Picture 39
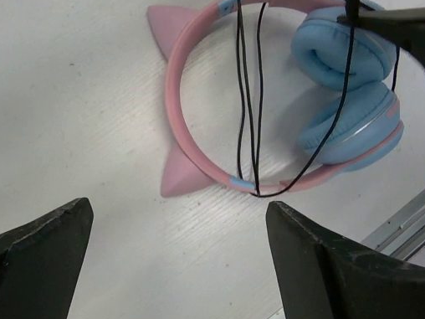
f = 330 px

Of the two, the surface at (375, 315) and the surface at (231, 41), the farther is the surface at (231, 41).
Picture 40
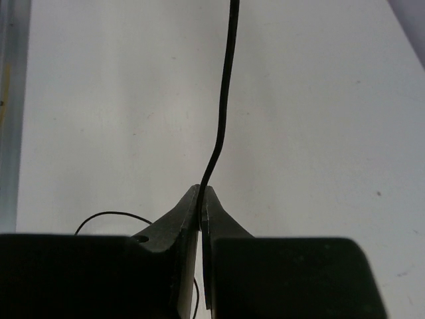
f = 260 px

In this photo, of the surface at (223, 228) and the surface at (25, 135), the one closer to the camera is the surface at (223, 228).
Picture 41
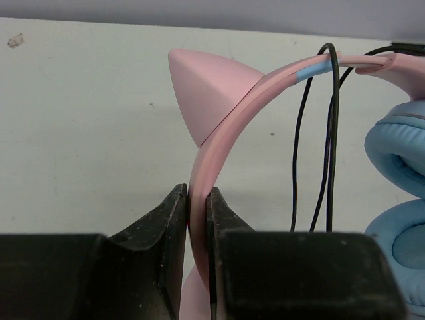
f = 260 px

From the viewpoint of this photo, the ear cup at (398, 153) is 15.6cm away.
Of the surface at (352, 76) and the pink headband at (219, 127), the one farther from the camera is the surface at (352, 76).
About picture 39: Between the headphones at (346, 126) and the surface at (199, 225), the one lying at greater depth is the surface at (199, 225).
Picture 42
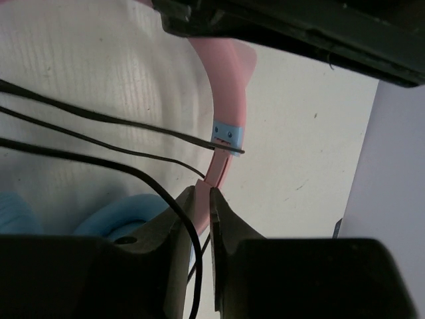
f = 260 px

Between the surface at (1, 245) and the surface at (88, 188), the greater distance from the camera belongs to the surface at (88, 188).
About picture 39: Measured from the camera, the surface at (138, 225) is 29.3cm away.
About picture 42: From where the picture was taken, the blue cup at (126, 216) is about 17.5cm away.
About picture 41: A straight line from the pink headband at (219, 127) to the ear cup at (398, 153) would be 11.4cm long.
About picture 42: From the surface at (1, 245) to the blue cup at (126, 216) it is 14.7cm.
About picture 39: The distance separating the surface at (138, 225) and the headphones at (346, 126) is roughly 19.3cm.
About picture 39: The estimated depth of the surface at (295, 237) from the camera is 11.0cm.
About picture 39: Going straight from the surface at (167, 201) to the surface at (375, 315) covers 24.7cm.
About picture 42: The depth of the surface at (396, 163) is 50.1cm.
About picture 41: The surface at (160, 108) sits 43.2cm from the camera.
